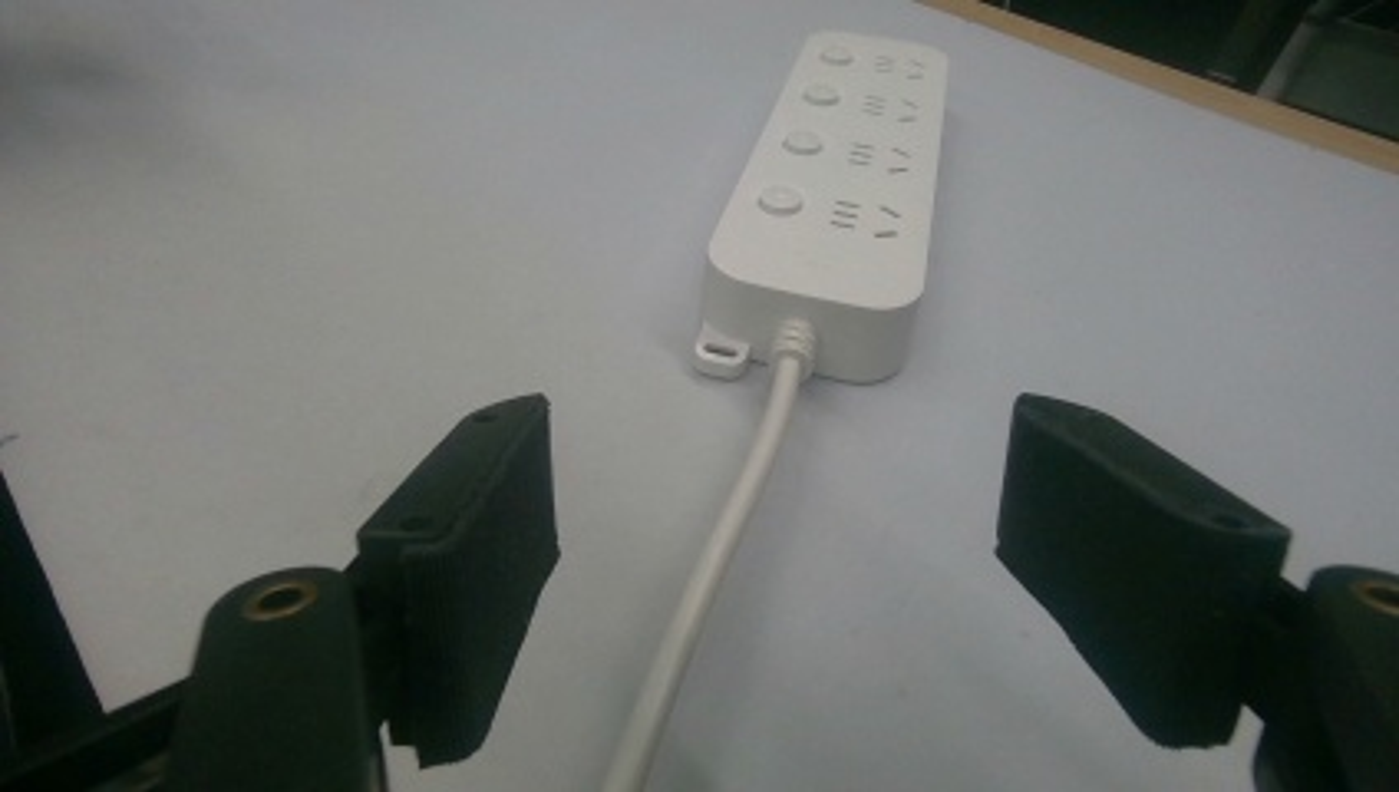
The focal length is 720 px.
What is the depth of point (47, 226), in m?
0.262
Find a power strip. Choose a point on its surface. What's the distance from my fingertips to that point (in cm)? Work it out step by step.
Where the fingertips would meet: at (755, 437), depth ≈ 11.2 cm
Power strip: at (819, 245), depth ≈ 22.5 cm
Ahead = object depth − fingertip depth = 22.5 − 11.2 = 11.3 cm
Right of the fingertips ≈ 2.9 cm
Down from the fingertips ≈ -5.3 cm
Distance = √(ahead² + right² + down²) = √(11.3² + 2.9² + (-5.3)²) = 12.8 cm
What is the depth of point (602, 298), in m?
0.252
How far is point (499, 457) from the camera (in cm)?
8.2
